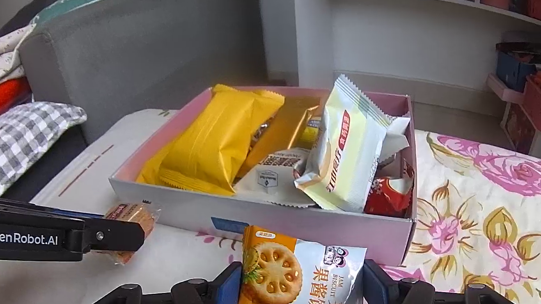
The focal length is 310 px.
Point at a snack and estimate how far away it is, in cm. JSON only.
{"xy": [294, 281], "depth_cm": 12.3}
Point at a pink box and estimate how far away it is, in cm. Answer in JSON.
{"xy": [386, 238], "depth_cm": 18.5}
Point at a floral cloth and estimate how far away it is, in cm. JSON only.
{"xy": [539, 231], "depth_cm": 21.2}
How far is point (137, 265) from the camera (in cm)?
21.4
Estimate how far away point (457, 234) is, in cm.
21.9
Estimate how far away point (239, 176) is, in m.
0.231
